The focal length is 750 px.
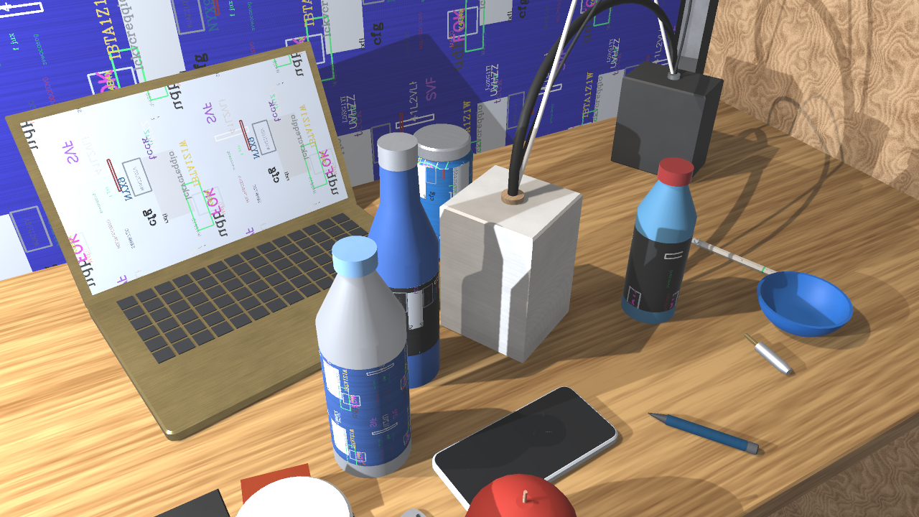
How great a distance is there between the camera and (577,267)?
817mm

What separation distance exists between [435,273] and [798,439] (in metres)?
0.335

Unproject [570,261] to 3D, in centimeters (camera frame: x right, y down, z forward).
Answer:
(10.5, 0.3, 70.7)

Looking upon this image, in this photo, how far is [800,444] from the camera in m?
0.622

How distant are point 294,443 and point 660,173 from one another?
15.51 inches

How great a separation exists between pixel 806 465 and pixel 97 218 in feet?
2.233

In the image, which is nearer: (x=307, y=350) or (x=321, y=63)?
(x=307, y=350)

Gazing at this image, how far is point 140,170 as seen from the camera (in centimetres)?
75.0

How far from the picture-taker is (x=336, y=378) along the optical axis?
1.745 feet

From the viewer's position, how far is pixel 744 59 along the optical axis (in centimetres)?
110.8

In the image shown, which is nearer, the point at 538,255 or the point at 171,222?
the point at 538,255

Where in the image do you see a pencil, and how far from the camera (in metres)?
[732, 256], 0.826 metres

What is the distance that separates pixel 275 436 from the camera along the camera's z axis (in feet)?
2.049

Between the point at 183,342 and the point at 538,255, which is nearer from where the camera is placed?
the point at 538,255

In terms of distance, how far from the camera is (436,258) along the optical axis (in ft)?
2.000

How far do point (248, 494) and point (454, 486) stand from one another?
15.3 cm

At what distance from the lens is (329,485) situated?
0.449 metres

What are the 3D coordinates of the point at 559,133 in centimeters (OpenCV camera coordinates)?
(14.4, -18.0, 107.7)
